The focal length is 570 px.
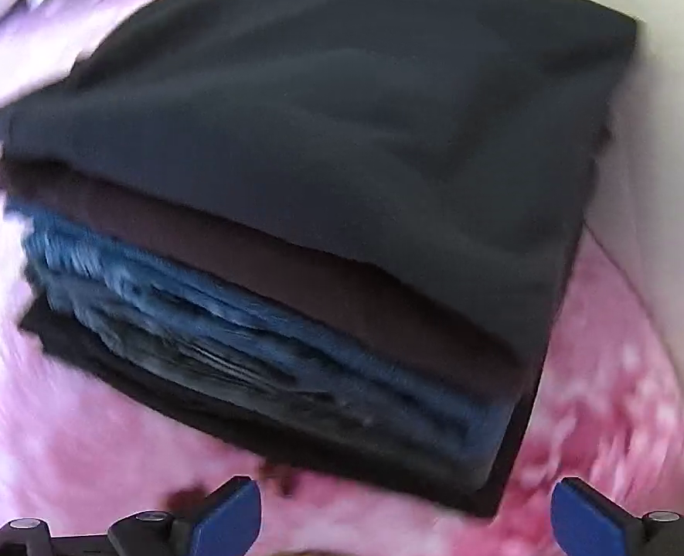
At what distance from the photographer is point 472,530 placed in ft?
0.853

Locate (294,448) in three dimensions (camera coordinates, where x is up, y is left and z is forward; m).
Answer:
(-0.085, 0.025, 0.278)

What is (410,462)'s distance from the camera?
0.256m

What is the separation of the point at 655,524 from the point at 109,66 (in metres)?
0.331

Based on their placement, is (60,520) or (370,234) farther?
(60,520)

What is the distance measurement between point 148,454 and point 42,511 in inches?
3.08

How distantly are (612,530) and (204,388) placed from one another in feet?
0.733

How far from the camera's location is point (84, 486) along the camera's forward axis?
0.977 ft

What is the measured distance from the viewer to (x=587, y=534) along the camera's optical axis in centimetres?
9.8

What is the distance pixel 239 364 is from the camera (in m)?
0.260

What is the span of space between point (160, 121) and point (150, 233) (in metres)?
0.049

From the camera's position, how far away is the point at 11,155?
0.867 feet

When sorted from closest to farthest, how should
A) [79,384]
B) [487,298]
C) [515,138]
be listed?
[487,298]
[515,138]
[79,384]

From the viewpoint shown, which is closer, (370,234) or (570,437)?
(370,234)

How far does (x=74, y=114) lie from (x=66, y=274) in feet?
0.290

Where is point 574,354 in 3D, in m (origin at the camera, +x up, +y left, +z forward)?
(-0.044, -0.140, 0.324)

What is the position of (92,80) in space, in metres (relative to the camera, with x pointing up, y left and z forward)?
(0.115, 0.141, 0.291)

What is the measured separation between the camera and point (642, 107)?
0.340 metres

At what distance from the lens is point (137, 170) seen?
0.770ft

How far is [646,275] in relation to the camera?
0.368 meters

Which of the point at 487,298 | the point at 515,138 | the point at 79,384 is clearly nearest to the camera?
the point at 487,298

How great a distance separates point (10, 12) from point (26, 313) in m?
0.624

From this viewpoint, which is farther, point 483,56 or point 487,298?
point 483,56
